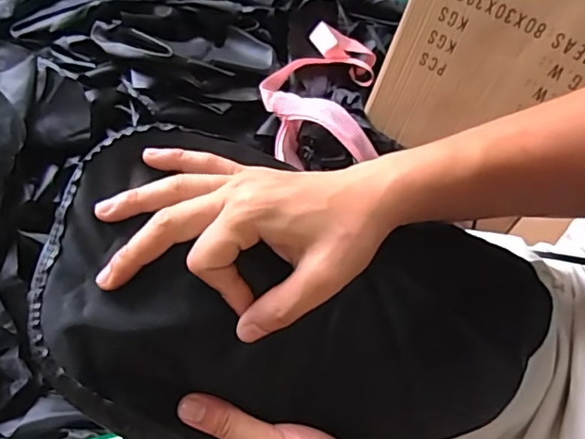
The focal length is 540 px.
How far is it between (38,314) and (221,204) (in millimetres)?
126

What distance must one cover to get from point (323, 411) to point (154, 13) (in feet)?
2.276

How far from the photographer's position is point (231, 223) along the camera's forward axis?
29.8 centimetres

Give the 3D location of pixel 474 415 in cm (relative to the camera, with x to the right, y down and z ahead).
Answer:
(12.1, 13.1, 37.2)

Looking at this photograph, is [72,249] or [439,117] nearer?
[72,249]

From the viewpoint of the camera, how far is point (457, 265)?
391 mm

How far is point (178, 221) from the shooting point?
0.310m

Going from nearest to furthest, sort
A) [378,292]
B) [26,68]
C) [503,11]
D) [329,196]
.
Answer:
1. [329,196]
2. [378,292]
3. [503,11]
4. [26,68]

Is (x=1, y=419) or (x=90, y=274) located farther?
(x=1, y=419)

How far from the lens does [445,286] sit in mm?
375

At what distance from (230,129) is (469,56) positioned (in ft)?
1.159

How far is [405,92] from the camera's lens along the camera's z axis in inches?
32.48

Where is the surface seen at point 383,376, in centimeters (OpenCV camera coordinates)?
(5.9, 10.3, 36.0)

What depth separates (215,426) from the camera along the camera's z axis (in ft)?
1.106

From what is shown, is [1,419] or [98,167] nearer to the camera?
[98,167]

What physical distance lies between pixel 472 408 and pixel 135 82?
0.638 meters

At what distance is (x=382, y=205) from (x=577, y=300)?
0.204 metres

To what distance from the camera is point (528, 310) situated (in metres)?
0.391

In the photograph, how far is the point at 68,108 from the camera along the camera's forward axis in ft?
2.599

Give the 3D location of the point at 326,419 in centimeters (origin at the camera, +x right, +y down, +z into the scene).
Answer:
(2.2, 13.1, 35.6)

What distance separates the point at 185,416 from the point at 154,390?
1.08 inches

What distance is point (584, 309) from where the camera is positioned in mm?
424

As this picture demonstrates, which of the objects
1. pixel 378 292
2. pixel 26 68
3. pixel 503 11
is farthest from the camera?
pixel 26 68
